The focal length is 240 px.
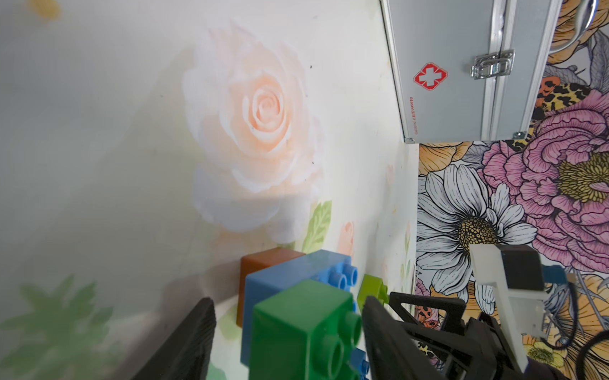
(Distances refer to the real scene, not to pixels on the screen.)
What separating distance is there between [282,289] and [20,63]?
90mm

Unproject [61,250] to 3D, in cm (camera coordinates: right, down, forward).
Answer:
(-6.6, 1.5, 6.2)

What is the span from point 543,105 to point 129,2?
74.9cm

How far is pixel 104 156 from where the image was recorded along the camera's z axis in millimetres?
68

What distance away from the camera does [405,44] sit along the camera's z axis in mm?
314

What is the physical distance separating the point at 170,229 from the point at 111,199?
2.2 cm

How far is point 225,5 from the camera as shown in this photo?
101mm

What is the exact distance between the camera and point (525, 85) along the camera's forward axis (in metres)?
0.311

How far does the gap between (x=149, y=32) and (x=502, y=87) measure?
0.401 meters

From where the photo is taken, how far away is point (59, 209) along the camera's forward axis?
6.1 centimetres

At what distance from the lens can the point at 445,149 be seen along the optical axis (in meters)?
0.641

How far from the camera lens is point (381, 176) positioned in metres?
0.326

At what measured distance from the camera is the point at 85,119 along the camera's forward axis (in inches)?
2.51

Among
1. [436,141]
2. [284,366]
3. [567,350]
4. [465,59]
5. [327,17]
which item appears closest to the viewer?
[284,366]

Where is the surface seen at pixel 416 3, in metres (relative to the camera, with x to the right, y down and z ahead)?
(0.129, -0.204, 0.276)

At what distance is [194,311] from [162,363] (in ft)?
0.066

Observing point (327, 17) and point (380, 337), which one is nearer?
point (380, 337)

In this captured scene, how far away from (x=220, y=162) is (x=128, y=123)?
3.7cm

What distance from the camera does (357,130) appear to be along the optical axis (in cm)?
24.5

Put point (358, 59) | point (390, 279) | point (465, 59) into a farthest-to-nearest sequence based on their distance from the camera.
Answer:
point (390, 279)
point (465, 59)
point (358, 59)

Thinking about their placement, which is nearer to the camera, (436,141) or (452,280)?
(436,141)

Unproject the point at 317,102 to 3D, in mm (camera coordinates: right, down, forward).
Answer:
(9, -60, 173)
